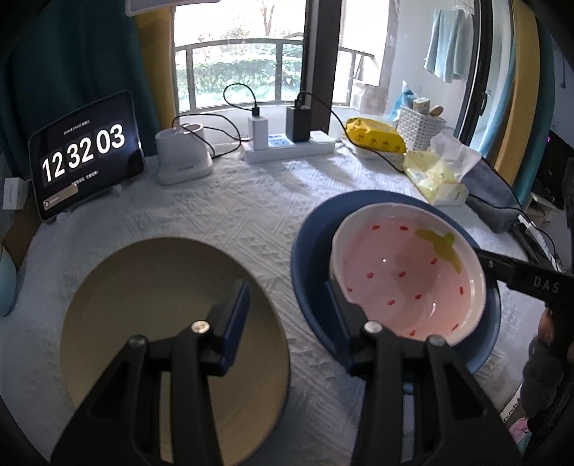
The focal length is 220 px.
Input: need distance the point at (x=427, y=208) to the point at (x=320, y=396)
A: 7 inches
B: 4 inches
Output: A
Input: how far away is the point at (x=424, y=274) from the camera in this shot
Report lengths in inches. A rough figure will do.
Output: 6 inches.
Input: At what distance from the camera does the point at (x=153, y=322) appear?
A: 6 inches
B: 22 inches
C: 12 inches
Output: A
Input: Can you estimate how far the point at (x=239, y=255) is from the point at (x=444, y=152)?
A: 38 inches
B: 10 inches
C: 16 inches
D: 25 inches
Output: C
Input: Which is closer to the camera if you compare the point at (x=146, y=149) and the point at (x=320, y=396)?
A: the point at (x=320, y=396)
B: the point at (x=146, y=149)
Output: A
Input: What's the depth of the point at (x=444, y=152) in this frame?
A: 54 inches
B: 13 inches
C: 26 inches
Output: B
